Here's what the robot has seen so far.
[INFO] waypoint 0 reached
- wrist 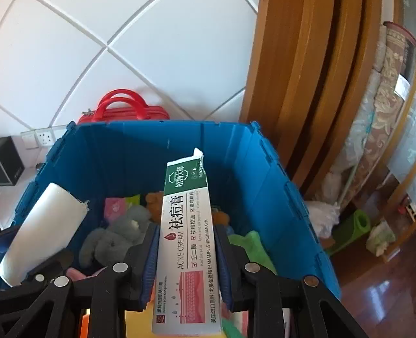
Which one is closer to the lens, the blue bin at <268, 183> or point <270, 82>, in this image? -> the blue bin at <268, 183>
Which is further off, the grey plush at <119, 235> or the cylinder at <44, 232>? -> the grey plush
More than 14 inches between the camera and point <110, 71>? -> yep
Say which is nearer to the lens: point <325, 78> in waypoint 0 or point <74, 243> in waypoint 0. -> point <74, 243> in waypoint 0
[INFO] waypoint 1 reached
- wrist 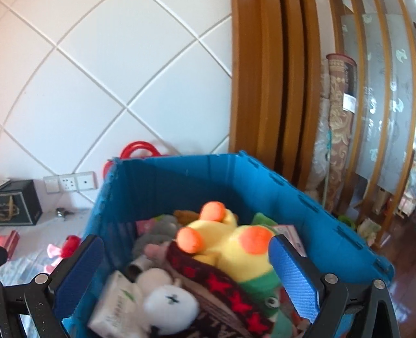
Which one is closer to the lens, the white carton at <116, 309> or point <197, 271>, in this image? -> the white carton at <116, 309>
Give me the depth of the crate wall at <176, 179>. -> 23.9 inches
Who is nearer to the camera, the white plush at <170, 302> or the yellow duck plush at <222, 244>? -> the white plush
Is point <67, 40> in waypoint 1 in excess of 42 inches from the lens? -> nope
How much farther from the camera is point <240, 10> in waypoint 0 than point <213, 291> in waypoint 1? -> 10.5 inches
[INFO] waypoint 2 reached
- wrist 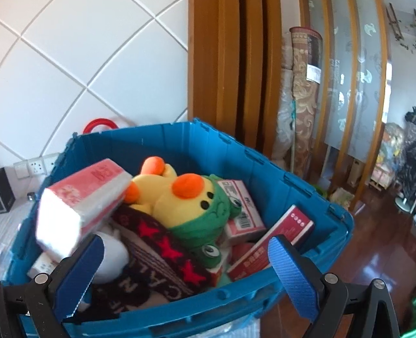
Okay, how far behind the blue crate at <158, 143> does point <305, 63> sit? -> 11.9 inches
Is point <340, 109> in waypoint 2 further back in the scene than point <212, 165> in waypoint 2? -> yep
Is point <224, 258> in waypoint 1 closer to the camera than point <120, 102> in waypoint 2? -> yep
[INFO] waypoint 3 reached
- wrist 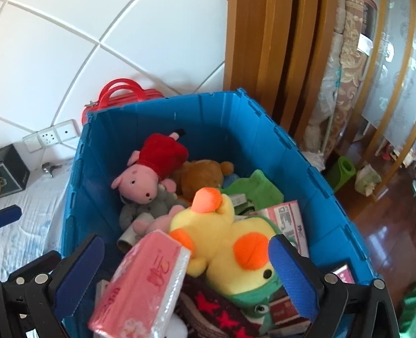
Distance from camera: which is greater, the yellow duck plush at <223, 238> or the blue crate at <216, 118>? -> the blue crate
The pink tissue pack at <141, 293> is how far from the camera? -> 5.2 inches
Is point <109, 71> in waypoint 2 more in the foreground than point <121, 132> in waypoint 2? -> nope
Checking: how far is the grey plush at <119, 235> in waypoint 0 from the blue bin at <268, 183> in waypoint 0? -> 11.4 inches
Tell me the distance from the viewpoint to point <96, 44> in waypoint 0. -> 17.2 inches
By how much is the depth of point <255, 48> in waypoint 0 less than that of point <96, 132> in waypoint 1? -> 8.4 inches
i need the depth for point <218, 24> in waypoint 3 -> 23.2 inches
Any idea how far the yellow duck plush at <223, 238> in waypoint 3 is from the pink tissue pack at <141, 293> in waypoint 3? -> 4.9 inches
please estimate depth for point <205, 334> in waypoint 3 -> 6.6 inches
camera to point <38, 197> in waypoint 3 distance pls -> 21.8 inches
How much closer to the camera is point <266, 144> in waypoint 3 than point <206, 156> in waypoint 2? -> 5.9 inches
